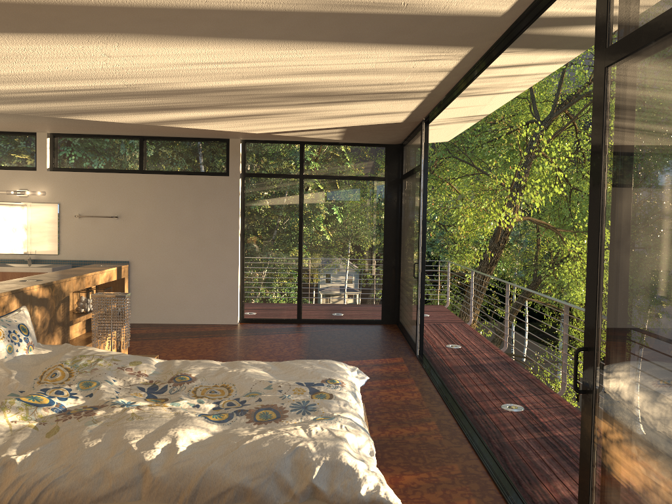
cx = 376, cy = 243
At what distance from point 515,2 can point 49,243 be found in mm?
6977

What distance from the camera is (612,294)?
6.32 feet

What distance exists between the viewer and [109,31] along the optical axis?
2.39 metres

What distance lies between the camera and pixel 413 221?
667 cm

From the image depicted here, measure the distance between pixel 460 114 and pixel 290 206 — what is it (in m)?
2.87

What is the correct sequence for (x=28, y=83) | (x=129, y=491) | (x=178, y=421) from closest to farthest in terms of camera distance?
(x=129, y=491), (x=178, y=421), (x=28, y=83)

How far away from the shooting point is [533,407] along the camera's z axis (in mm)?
4514

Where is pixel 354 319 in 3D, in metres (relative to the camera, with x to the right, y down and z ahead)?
(-0.31, 1.05, 8.02)

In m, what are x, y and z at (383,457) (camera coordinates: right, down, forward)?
(0.04, 1.30, 3.53)

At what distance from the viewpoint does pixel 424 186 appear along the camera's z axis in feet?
20.3

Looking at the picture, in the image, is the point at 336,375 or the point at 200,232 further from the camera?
the point at 200,232

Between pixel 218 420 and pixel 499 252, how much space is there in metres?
9.35

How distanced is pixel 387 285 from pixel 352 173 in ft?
5.28

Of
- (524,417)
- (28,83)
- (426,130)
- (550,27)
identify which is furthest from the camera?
(426,130)

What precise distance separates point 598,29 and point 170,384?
8.15ft

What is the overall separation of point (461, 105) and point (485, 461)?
328cm

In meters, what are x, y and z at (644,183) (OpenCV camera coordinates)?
(0.81, -0.18, 1.75)

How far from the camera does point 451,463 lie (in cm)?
346

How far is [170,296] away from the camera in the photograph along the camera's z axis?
7.71m

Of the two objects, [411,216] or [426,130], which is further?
[411,216]

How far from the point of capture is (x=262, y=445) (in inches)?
83.1

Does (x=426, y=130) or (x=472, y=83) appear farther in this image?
(x=426, y=130)

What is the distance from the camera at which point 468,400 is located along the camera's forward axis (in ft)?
15.3
